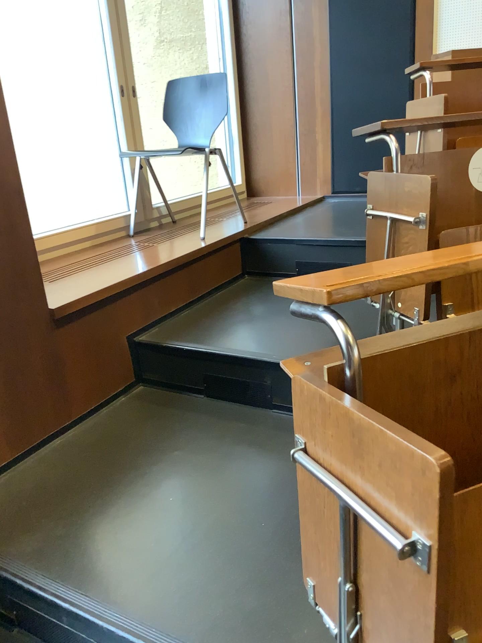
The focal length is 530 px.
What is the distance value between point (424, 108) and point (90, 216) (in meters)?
1.79

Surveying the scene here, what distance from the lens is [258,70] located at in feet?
12.8

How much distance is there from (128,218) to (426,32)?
2.19m

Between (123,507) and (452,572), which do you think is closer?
(452,572)

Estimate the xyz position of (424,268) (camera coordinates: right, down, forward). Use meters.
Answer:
(0.29, -0.07, 0.85)

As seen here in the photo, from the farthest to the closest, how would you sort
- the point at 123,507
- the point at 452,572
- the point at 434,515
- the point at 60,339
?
the point at 60,339 → the point at 123,507 → the point at 452,572 → the point at 434,515

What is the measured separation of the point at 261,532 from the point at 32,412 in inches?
36.0

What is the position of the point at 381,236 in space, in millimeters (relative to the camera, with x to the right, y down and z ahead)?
(413, -228, 1558)

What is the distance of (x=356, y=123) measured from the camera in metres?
3.72

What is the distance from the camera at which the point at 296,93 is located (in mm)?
3822

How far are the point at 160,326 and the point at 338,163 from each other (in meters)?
2.18

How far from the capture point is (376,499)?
66cm

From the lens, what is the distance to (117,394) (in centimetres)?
221

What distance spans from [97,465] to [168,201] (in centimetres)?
213

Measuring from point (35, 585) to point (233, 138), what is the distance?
3530 mm

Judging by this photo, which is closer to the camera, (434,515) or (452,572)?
(434,515)

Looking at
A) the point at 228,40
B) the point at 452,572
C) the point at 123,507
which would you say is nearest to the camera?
the point at 452,572

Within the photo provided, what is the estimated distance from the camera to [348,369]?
0.76 meters

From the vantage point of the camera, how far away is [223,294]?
8.96ft

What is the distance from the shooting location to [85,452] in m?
1.82

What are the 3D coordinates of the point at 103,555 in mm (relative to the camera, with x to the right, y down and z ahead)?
(-348, 610, 1357)

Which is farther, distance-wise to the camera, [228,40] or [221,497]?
[228,40]

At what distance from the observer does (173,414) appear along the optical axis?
6.71ft
